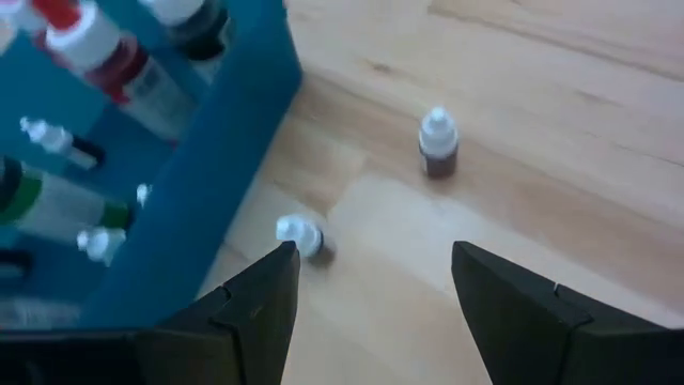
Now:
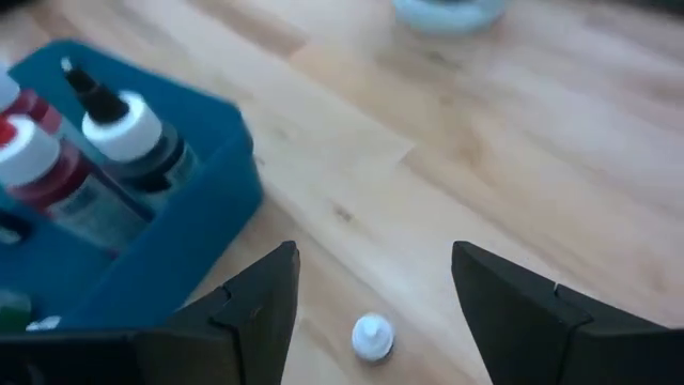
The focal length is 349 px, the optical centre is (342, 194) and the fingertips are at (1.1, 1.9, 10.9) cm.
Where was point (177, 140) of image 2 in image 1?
[220, 6]
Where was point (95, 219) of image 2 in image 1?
[163, 102]
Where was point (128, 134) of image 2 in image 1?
out of view
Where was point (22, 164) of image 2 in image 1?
[89, 47]
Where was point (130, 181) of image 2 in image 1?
[186, 48]
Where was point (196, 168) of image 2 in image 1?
[239, 36]
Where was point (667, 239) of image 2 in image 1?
out of view
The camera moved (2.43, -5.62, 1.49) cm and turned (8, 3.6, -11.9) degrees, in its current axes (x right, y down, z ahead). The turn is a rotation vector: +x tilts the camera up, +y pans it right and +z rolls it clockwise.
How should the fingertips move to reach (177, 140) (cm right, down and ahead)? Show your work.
Same point in image 1: (220, 6)
Lens distortion: small
Corrected for the turn = (220, 6) rotated by (-8, -3.6, 11.9) degrees = (239, 40)
Disparity in y = 40 − 140 = -100 px
Pixels from centre = 40 − 194 = -154 px
Depth = (focal length × move down − pixels from centre × move ahead) / disparity = (349 × (-5.62) − (-154) × 1.49) / (-100) = (-1961.38 − (-229.46)) / (-100) = -1731.92 / (-100) = 17.3 cm
Right of the camera = (x − centre x) × depth / focal length = (177 − 342) × 17.3 / 349 = -8.2 cm
Down from the camera = (y − centre y) × depth / focal length = (140 − 194) × 17.3 / 349 = -2.7 cm
Offset = (right, down, depth) − fingertips = (-8.2, -2.7, 17.3) − (1.1, 1.9, 10.9) = (-9.3, -4.6, 6.4) cm
Between the fingers? no
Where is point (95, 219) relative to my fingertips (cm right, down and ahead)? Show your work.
Same point in image 1: (163, 102)
Lens distortion: small
Corrected for the turn = (163, 102) rotated by (-8, -3.6, 11.9) degrees = (159, 113)
Disparity in y = 113 − 219 = -106 px
Pixels from centre = 113 − 194 = -81 px
Depth = (focal length × move down − pixels from centre × move ahead) / disparity = (349 × (-5.62) − (-81) × 1.49) / (-106) = (-1961.38 − (-120.69)) / (-106) = -1840.69 / (-106) = 17.4 cm
Right of the camera ≈ -12.5 cm
Down from the camera ≈ 1.3 cm
Offset = (right, down, depth) − fingertips = (-12.5, 1.3, 17.4) − (1.1, 1.9, 10.9) = (-13.6, -0.6, 6.5) cm
Between the fingers? no
